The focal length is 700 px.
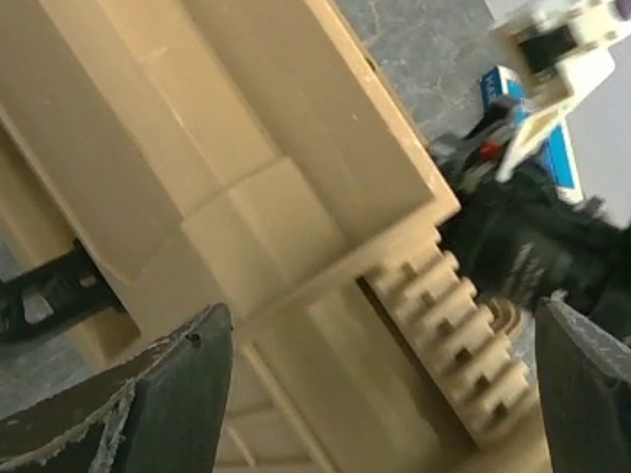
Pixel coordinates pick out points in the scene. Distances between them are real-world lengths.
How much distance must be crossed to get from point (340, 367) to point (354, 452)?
0.067ft

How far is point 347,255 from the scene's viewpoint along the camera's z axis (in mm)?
148

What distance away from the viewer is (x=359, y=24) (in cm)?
78.1

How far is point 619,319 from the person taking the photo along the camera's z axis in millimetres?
270

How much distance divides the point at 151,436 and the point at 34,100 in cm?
12.6

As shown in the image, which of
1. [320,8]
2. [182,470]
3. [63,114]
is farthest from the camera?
[63,114]

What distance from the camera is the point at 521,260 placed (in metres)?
0.297

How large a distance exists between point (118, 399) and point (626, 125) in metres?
0.885

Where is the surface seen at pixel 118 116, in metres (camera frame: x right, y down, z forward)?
(-0.044, -0.027, 0.164)

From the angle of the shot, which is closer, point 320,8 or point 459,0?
point 320,8

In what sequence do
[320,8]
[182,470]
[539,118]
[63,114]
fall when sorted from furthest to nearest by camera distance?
[539,118], [63,114], [320,8], [182,470]

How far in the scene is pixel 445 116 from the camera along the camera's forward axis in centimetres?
79.5

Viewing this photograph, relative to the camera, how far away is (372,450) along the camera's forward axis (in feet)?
0.516

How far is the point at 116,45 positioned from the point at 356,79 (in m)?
0.055

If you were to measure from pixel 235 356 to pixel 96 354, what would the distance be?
149mm

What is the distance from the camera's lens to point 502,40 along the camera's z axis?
0.276 metres

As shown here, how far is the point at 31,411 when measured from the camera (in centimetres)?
9.6

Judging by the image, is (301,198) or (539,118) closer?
(301,198)

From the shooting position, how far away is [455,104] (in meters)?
0.812

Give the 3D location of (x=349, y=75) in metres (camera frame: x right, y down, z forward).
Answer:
(0.007, -0.035, 0.150)

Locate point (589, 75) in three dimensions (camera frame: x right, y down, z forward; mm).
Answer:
(110, -65, 268)
